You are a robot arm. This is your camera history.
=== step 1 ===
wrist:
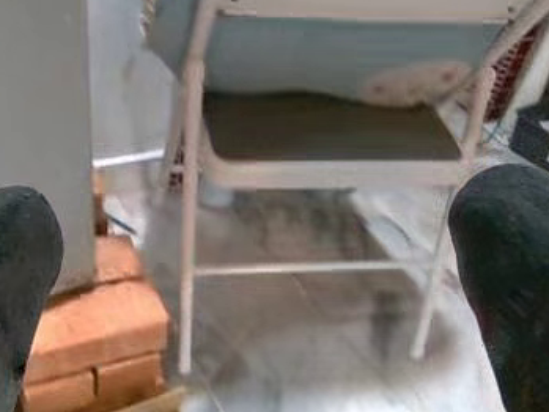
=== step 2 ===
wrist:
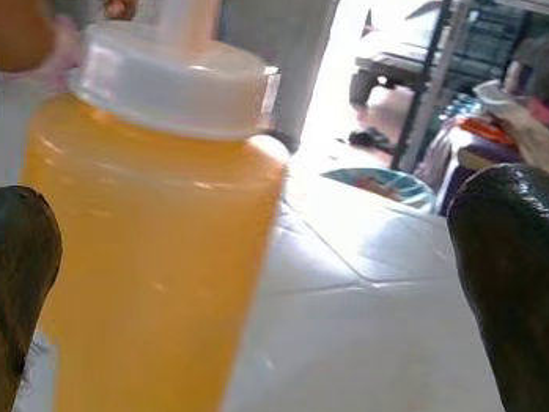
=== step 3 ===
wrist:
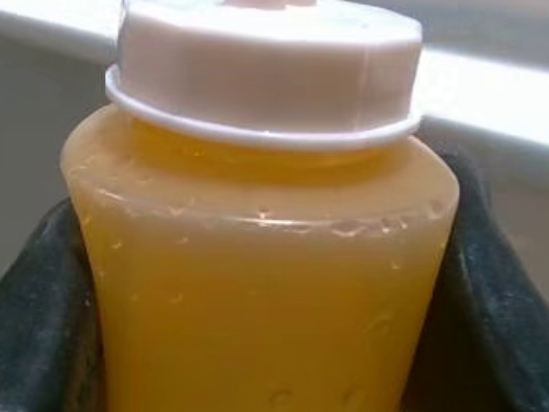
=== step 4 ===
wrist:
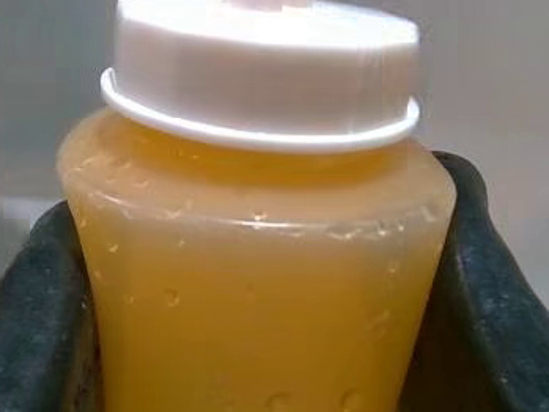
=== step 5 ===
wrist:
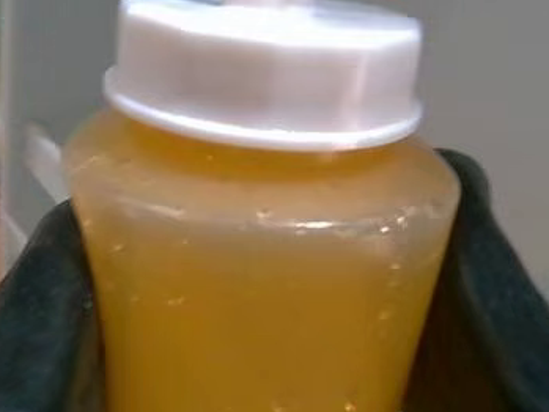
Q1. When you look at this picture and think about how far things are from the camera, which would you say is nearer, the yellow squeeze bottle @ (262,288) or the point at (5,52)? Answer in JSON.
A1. {"value": "yellow squeeze bottle @ (262,288)"}

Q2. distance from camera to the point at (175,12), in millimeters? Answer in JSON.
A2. {"value_mm": 60}

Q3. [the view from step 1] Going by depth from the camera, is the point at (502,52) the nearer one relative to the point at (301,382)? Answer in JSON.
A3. {"value": true}

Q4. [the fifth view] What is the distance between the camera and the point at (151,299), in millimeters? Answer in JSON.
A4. {"value_mm": 63}

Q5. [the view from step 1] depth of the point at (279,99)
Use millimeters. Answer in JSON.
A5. {"value_mm": 925}

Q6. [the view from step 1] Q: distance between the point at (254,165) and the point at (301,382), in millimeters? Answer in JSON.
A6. {"value_mm": 395}

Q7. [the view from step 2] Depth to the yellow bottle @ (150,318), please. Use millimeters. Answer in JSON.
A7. {"value_mm": 123}

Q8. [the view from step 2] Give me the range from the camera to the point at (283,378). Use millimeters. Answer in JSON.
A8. {"value_mm": 313}

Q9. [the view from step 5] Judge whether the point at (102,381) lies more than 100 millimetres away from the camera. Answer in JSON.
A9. {"value": false}

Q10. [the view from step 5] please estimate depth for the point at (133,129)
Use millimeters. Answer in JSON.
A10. {"value_mm": 67}

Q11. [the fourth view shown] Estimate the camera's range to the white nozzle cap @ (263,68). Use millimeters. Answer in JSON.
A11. {"value_mm": 59}

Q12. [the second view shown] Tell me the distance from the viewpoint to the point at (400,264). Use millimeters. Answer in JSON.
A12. {"value_mm": 470}

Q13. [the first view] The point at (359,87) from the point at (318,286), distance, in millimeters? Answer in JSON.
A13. {"value_mm": 428}

